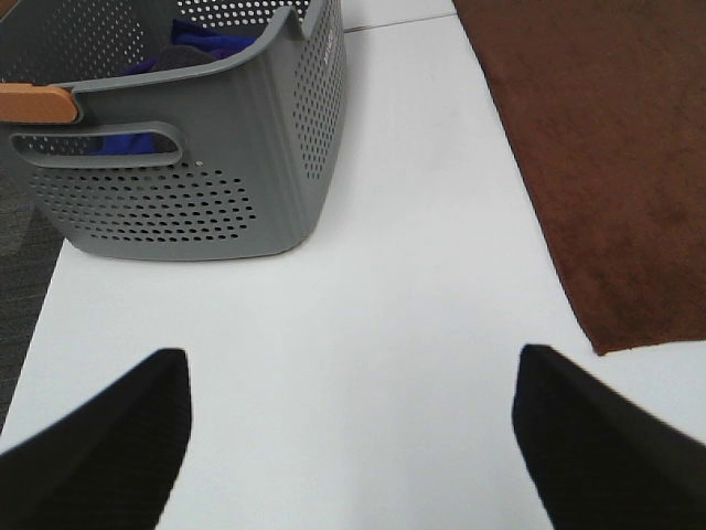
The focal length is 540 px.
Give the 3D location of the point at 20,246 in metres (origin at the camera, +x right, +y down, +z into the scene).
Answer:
(-0.810, 0.014, 1.348)

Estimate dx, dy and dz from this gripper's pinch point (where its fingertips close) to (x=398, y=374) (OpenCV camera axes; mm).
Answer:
(34, 64, 268)

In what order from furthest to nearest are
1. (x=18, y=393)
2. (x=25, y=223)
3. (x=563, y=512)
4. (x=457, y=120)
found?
(x=25, y=223), (x=457, y=120), (x=18, y=393), (x=563, y=512)

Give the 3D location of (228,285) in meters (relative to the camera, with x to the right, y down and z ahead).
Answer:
(-0.103, 0.038, 0.459)

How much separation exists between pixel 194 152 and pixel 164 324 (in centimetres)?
16.0

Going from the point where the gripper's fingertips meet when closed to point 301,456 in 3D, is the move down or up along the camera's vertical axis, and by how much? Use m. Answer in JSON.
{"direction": "down", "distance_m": 0.110}

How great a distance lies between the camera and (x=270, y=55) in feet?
1.07

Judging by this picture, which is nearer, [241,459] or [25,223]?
[241,459]

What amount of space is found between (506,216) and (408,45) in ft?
0.95

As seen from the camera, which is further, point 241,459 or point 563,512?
point 241,459

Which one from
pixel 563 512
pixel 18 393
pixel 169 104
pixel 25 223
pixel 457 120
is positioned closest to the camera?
pixel 563 512

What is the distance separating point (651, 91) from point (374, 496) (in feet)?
1.53

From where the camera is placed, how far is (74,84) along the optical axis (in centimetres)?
30.6

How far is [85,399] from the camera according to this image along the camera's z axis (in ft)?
1.34

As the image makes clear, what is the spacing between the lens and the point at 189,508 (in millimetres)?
349

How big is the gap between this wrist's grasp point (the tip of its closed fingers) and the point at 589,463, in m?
0.05

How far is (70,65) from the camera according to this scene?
1.516 feet

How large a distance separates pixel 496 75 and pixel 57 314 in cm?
49.0

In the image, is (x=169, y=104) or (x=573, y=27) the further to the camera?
(x=573, y=27)

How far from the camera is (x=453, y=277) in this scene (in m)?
0.44

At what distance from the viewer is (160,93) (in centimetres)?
30.9

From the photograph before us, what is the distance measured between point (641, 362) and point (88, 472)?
0.38m

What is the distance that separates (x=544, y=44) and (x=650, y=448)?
624 mm

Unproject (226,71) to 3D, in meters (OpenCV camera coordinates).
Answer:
(-0.069, -0.095, 0.305)

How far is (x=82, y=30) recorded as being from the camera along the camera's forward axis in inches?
18.78

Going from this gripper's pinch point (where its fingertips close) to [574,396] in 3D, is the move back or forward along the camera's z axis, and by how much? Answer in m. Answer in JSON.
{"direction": "back", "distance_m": 0.026}

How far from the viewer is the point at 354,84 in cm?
62.0
